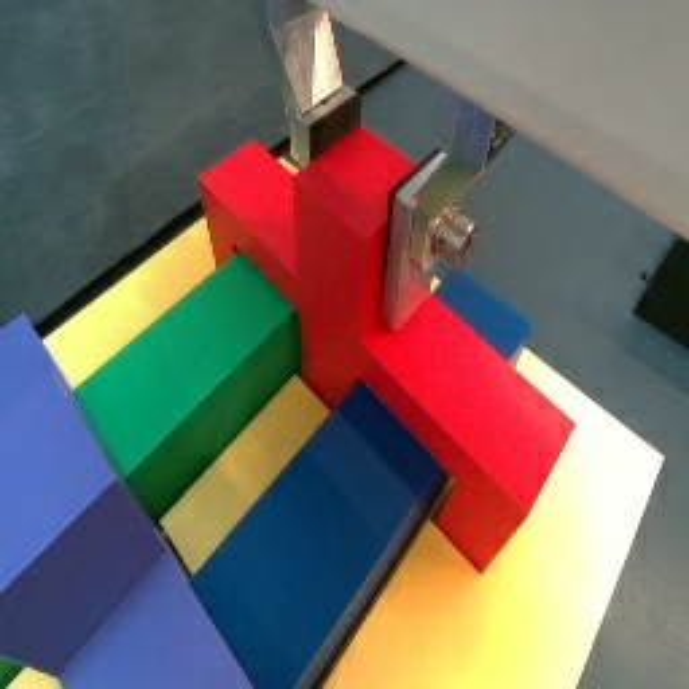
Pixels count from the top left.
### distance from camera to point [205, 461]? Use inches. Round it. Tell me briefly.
Point [205, 461] is at a depth of 7 inches.

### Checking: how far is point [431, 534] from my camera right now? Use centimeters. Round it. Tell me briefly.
From the lens, point [431, 534] is about 16 centimeters away.

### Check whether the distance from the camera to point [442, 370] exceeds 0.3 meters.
no

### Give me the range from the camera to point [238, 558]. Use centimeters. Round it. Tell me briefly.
Point [238, 558] appears at a camera distance of 12 centimeters.

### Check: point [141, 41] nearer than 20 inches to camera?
yes

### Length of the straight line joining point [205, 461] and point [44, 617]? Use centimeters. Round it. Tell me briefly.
The segment joining point [205, 461] and point [44, 617] has a length of 8 centimeters.

